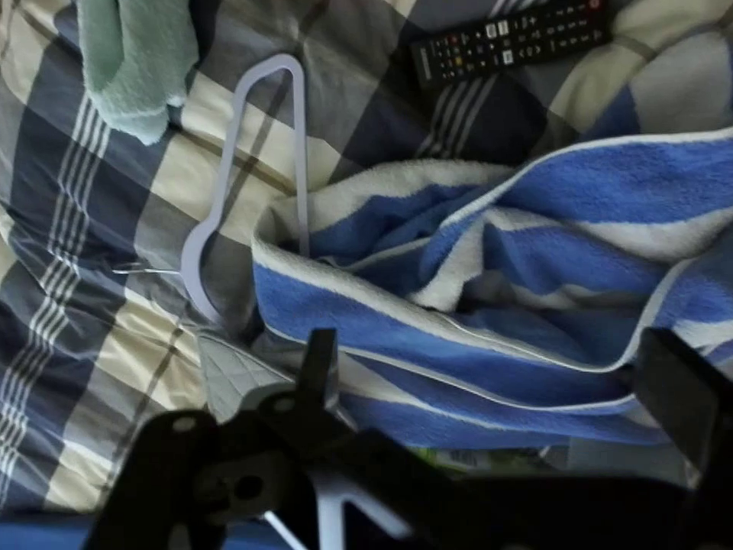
range to the point at [277, 341]: 59 centimeters
the point at [256, 438]/the point at [511, 367] farther from lens: The point at [511, 367]
distance the point at [256, 438] to the point at [277, 341]: 49 centimeters
Distance (the point at [338, 301], the point at [712, 121]): 34 centimeters
closest between the point at [38, 202] and the point at [178, 79]: The point at [178, 79]
the point at [338, 301] depth: 52 centimeters
dist the point at [511, 367] to the point at [178, 79]: 40 centimeters
